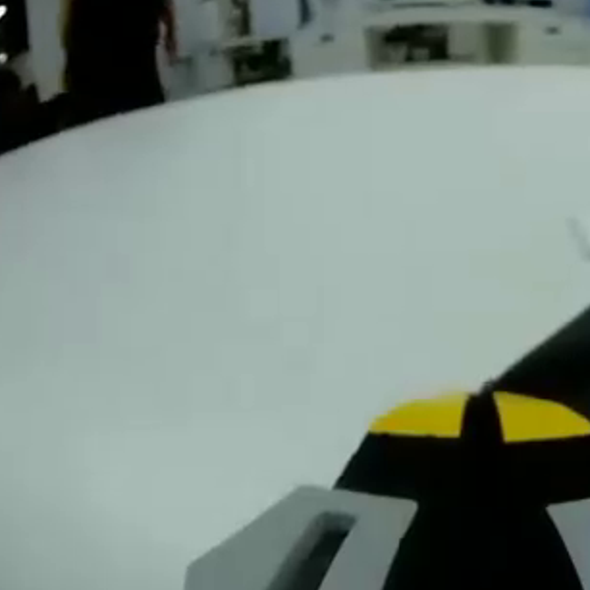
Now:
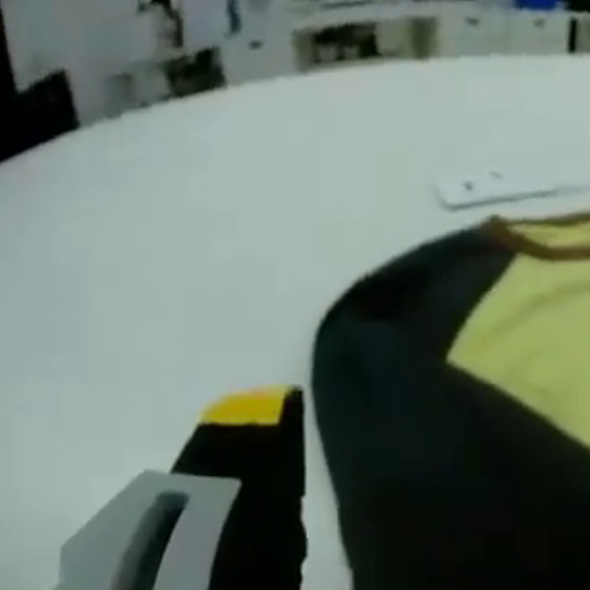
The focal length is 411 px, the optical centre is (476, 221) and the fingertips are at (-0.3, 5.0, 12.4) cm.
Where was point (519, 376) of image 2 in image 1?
out of view
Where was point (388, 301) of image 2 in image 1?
[559, 385]
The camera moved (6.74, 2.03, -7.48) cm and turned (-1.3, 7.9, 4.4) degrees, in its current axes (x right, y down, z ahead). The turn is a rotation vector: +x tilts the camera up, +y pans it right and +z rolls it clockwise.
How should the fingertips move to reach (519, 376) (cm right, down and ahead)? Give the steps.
In image 1: out of view, so can't triangulate
Depth ≈ 20.7 cm
Right of the camera ≈ 2.3 cm
Down from the camera ≈ 8.3 cm
From the fingertips = (right, down, depth) - fingertips = (2.3, 8.3, 20.7) - (-0.3, 5.0, 12.4) = (2.6, 3.3, 8.3) cm
Is that point where the fingertips would close? no
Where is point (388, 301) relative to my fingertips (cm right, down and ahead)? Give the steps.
In image 1: (559, 385)
Lens distortion: significant, but it mostly cancels in the depth
Without the rotation = (559, 385) rotated by (1.3, -7.9, -4.4) degrees = (512, 367)
Disparity in x = 512 - 388 = 124 px
Pixels from centre = 512 - 476 = 36 px
Depth = (focal length · move right - pixels from centre · move ahead) / disparity = (411 · 6.74 - 36 · (-7.48)) / 124 = (2770.14 - (-269.28)) / 124 = 3039.42 / 124 = 24.5 cm
Right of the camera ≈ -5.4 cm
Down from the camera ≈ 4.9 cm
From the fingertips = (right, down, depth) - fingertips = (-5.4, 4.9, 24.5) - (-0.3, 5.0, 12.4) = (-5.1, -0.1, 12.1) cm
Is that point where the fingertips would close? no
